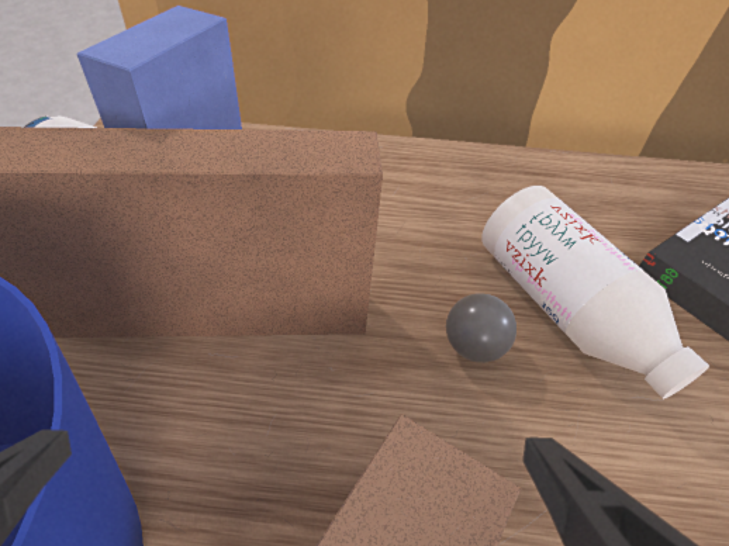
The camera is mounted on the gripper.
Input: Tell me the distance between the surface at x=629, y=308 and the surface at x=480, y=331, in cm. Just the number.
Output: 8.4
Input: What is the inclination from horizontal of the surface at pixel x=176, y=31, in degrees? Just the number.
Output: 0
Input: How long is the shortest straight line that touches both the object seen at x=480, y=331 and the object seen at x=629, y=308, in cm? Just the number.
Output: 2.7
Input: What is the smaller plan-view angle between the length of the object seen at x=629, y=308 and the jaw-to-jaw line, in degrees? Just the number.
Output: 63
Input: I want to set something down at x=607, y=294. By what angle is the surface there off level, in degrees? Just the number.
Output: 36
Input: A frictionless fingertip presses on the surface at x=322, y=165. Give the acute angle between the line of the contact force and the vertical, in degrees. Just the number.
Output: 1
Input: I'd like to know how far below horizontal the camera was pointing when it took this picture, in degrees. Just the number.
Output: 48
